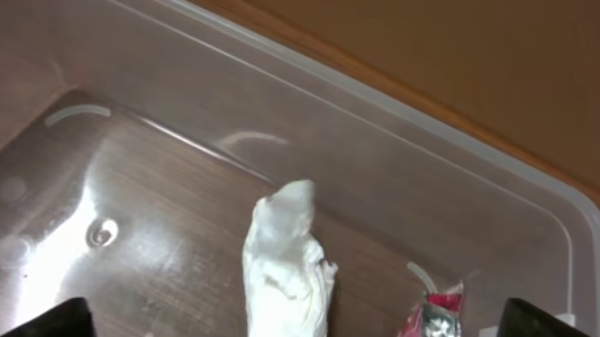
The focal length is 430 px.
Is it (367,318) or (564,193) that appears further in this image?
(367,318)

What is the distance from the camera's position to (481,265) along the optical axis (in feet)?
0.798

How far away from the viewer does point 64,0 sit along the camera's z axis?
232mm

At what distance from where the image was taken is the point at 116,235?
0.238 meters

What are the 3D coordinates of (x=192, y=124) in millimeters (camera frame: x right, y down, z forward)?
(-68, -28, 269)

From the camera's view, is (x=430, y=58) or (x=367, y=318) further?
(x=430, y=58)

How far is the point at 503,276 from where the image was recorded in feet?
0.725

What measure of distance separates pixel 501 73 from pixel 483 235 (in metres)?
0.132

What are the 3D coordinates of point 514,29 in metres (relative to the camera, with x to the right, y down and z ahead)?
(0.138, -0.089, 0.271)

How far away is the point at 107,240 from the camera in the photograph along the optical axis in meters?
0.235

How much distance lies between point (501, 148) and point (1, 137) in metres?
0.344

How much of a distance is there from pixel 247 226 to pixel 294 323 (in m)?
0.078

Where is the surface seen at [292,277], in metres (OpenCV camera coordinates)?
(-0.004, 0.051, 0.199)

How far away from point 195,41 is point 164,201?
9.7cm

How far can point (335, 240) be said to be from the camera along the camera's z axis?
0.263 metres

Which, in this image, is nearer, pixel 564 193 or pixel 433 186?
pixel 564 193

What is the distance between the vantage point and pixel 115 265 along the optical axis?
0.229 meters

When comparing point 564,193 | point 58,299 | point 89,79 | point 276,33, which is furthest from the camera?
point 276,33

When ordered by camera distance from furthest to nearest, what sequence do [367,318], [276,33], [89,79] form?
[276,33] > [89,79] > [367,318]

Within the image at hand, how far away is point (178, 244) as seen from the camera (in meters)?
0.242

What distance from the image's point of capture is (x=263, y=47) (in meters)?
0.205

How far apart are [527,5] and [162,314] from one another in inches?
10.89
